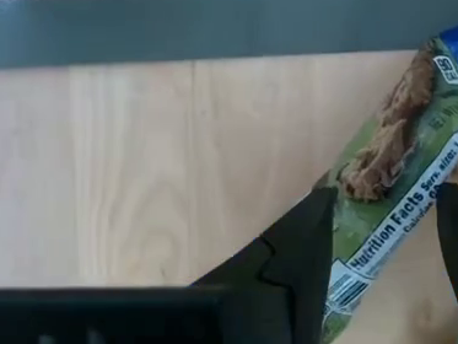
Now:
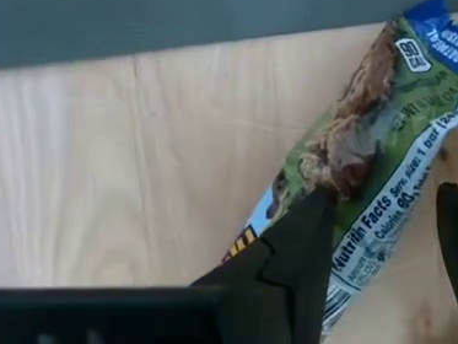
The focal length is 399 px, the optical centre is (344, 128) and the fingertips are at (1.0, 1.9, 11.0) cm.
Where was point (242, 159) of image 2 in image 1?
[277, 157]
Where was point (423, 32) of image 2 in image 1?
[456, 51]
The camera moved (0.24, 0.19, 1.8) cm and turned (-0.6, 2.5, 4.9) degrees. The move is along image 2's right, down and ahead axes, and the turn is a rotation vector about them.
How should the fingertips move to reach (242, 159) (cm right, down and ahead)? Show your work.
Same point in image 1: (277, 157)
Lens distortion: small
Without the rotation = (277, 157) rotated by (0.6, -2.5, -4.9) degrees = (262, 159)
Parallax in x = 262 - 242 = 20 px
Pixels from centre = 262 - 344 = -82 px
Depth = (focal length · move right - pixels from centre · move ahead) / parallax = (399 · 0.24 - (-82) · 1.8) / 20 = (95.76 - (-147.6)) / 20 = 243.36 / 20 = 12.2 cm
Right of the camera = (x - centre x) · depth / focal length = (242 - 344) · 12.2 / 399 = -3.1 cm
Down from the camera = (y - centre y) · depth / focal length = (159 - 128) · 12.2 / 399 = 0.9 cm
Offset = (right, down, depth) - fingertips = (-3.1, 0.9, 12.2) - (1.0, 1.9, 11.0) = (-4.1, -1.0, 1.2) cm
Between the fingers? maybe
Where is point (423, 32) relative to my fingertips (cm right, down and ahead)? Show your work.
Same point in image 1: (456, 51)
Lens distortion: small
Without the rotation = (456, 51) rotated by (0.6, -2.5, -4.9) degrees = (431, 39)
Parallax in x = 431 - 423 = 8 px, too small to triangulate
Depth by eye ≈ 10.4 cm
Right of the camera = (x - centre x) · depth / focal length = (423 - 344) · 10.4 / 399 = 2.1 cm
Down from the camera = (y - centre y) · depth / focal length = (32 - 128) · 10.4 / 399 = -2.5 cm
Offset = (right, down, depth) - fingertips = (2.1, -2.5, 10.4) - (1.0, 1.9, 11.0) = (1.1, -4.4, -0.6) cm
Between the fingers? no
